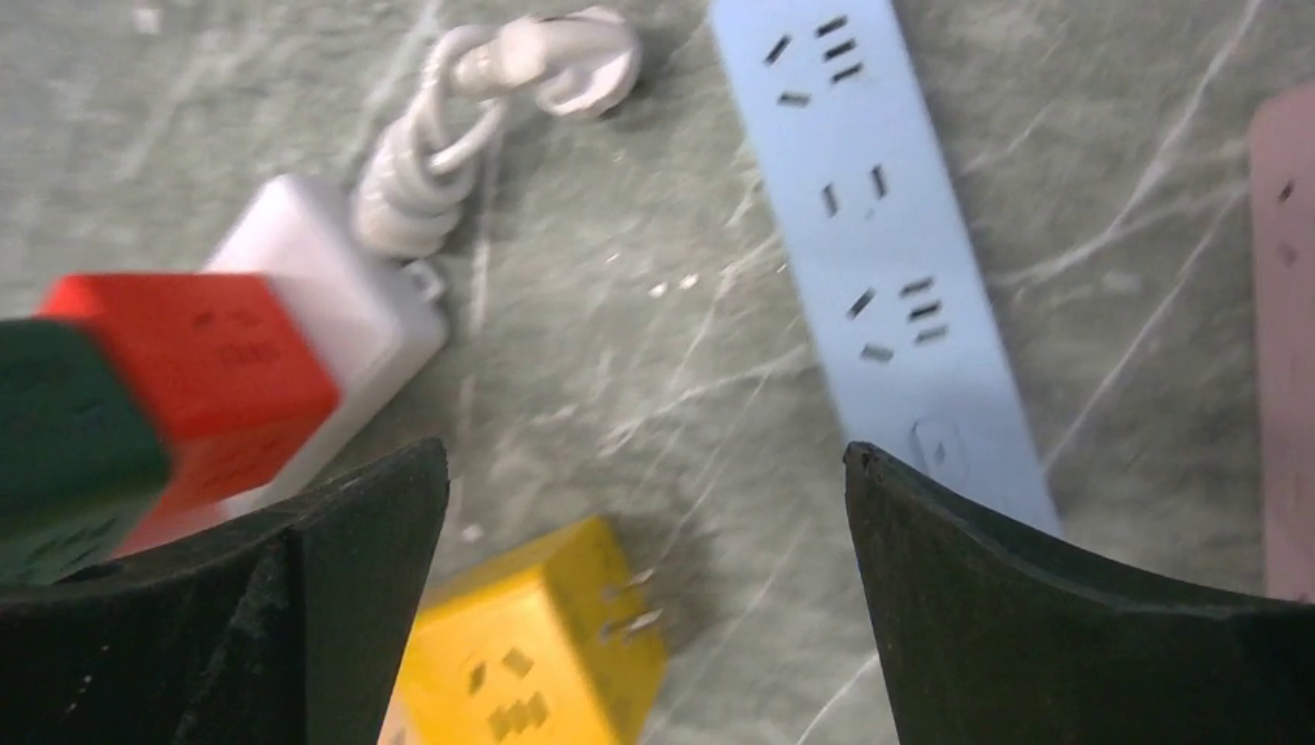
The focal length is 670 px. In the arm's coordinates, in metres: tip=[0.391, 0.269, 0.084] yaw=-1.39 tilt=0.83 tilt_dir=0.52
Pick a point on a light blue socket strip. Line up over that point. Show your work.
Light blue socket strip: at (814, 55)
Where the gripper would land: (730, 406)
Offset right in the picture ≈ 0.029 m
Offset up in the picture ≈ 0.095 m
Picture right, in the arm's axes = (cos(yaw), sin(yaw)) = (cos(-1.39), sin(-1.39)) = (0.180, -0.984)
Picture up, in the arm's axes = (-sin(yaw), cos(yaw)) = (0.984, 0.180)
Move = offset right · picture right + offset up · picture up = 0.029 · (0.180, -0.984) + 0.095 · (0.984, 0.180) = (0.099, -0.011) m
Target = tip + move = (0.391, 0.269) + (0.099, -0.011) = (0.490, 0.258) m
Length of the move = √(0.099² + (-0.011)²) = 0.100 m
Lined up to begin with (within 0.02 m)? 0.100 ≥ 0.02, so no
